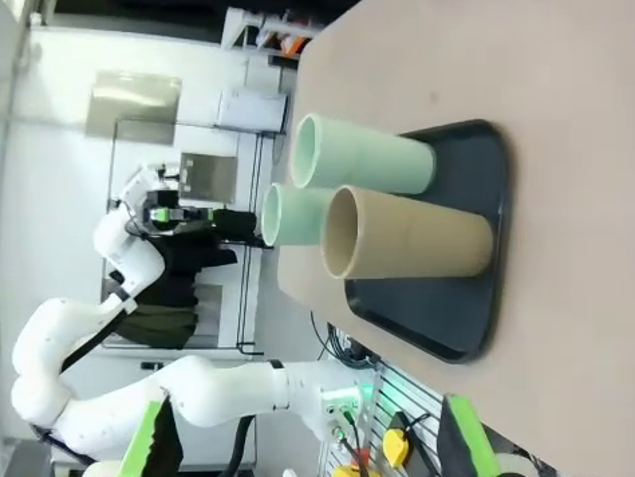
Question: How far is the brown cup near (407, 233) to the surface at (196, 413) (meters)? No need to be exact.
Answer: About 0.64 m, straight-line.

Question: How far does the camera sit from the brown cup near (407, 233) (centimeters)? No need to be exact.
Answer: About 42 cm from the camera.

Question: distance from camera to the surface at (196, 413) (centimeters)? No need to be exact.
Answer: Its depth is about 87 cm.

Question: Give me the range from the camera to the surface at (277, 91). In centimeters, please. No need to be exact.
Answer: The depth is 432 cm.

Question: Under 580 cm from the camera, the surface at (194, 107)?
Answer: Yep.

